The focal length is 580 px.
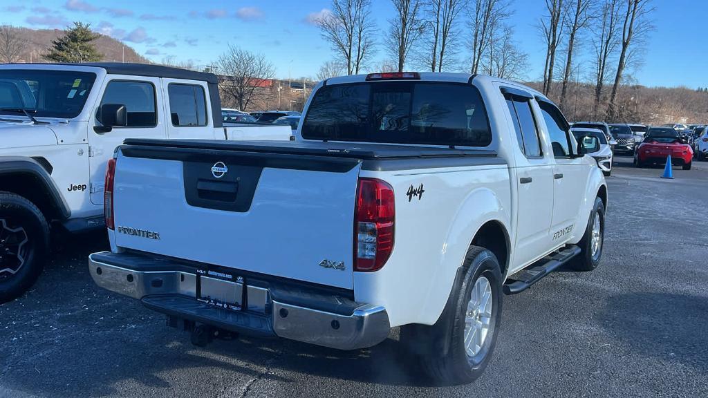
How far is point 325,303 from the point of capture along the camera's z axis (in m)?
2.88

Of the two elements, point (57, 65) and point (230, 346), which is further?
point (57, 65)

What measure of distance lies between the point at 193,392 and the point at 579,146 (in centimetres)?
432

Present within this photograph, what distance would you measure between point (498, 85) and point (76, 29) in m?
53.3

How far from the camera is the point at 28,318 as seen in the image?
185 inches

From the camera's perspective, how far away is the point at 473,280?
3557 mm

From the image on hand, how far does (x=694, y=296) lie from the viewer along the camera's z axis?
19.2 feet

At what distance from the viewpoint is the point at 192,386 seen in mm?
3639

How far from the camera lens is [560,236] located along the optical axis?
557 centimetres

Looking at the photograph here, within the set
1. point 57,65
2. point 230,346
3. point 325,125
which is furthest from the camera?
point 57,65

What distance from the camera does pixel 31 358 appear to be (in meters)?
3.99

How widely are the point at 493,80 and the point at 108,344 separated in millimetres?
3559

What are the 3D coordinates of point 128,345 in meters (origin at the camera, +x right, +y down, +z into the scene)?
(-1.65, 1.07, 4.26)

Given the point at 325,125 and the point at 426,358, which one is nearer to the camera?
the point at 426,358

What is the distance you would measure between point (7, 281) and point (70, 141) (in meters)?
1.40

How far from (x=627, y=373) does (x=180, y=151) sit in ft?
10.8

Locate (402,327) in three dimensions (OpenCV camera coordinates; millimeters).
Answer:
(286, 763, 3455)

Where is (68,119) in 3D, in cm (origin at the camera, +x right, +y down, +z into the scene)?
(-281, -78, 571)

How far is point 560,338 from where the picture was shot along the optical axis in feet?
15.2

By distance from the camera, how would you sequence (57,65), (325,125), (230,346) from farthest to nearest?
(57,65) → (325,125) → (230,346)

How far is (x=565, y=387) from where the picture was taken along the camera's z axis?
3.76 m

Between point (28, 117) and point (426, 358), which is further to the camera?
point (28, 117)

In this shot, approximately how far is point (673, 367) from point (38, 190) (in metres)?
5.49
